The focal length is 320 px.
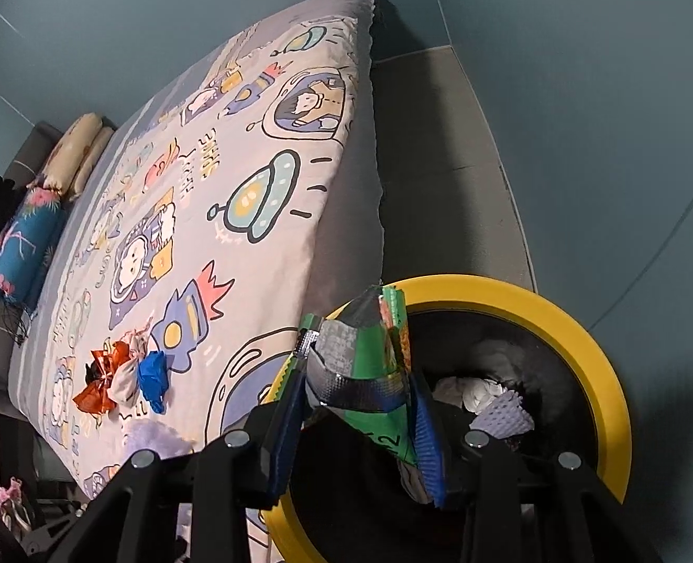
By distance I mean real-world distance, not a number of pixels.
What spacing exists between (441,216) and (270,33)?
0.911 metres

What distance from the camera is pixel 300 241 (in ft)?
1.284

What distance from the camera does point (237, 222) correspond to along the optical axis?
1.483 feet

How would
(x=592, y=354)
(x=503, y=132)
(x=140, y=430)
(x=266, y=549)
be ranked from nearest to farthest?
(x=592, y=354), (x=266, y=549), (x=140, y=430), (x=503, y=132)

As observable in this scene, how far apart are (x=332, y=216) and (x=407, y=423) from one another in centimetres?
34.9

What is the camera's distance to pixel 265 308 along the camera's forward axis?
367 mm

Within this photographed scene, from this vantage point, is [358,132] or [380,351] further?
[358,132]

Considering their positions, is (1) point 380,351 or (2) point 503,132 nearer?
(1) point 380,351

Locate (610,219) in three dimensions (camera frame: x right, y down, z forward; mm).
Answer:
(271, -68, 245)

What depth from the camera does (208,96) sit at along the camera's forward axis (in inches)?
31.09

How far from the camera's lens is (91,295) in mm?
667

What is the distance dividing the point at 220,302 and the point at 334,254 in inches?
6.41

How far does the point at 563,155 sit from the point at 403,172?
669mm

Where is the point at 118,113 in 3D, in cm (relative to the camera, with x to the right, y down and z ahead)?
(-150.3, -112.0, 150.5)

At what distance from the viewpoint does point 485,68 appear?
67.2 cm

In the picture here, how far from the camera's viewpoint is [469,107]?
3.243 ft

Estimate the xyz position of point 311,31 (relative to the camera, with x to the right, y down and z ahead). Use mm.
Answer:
(-103, -703, 701)

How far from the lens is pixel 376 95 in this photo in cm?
122.2

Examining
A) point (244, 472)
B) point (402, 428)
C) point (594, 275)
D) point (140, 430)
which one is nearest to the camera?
point (244, 472)

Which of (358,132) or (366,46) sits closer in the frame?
(358,132)

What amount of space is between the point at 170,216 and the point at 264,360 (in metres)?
0.417

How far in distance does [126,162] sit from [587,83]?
1.381 meters

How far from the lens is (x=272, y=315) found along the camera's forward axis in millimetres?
361
